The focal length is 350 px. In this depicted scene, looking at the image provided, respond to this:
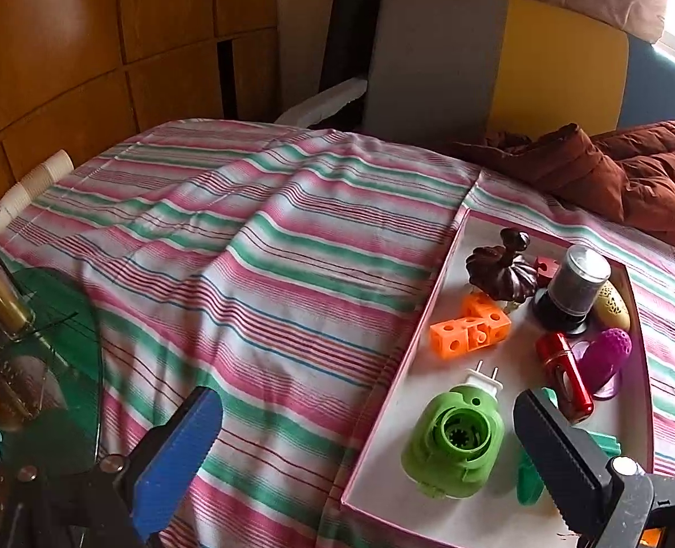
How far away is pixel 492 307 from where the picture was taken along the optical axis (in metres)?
0.247

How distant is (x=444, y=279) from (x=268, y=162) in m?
0.314

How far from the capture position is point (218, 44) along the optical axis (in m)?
0.951

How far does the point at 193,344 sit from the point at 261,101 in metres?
1.305

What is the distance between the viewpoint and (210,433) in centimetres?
9.9

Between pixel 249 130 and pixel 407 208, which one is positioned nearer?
pixel 407 208

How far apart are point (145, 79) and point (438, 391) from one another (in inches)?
40.39

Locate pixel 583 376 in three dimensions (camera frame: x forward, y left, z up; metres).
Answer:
(0.214, -0.190, -0.079)

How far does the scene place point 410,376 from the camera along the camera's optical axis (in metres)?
0.232

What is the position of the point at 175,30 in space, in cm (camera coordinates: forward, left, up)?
(77.0, 49.5, 72.1)

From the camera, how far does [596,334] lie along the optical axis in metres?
0.247

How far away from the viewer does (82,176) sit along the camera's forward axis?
1.774 ft

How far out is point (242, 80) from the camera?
113.5cm

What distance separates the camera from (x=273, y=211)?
1.247 ft

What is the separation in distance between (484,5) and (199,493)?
1.167m

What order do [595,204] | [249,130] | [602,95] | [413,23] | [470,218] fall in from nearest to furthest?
[470,218] < [595,204] < [249,130] < [602,95] < [413,23]

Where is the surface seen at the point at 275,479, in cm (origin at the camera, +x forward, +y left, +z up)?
(17.9, 3.9, -12.1)

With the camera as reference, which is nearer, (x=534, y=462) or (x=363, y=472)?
(x=534, y=462)

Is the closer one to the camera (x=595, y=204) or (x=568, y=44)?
(x=595, y=204)

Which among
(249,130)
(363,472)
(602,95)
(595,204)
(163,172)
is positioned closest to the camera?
(363,472)

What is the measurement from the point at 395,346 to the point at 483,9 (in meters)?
1.010

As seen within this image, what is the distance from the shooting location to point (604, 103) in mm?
679

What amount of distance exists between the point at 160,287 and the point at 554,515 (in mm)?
373
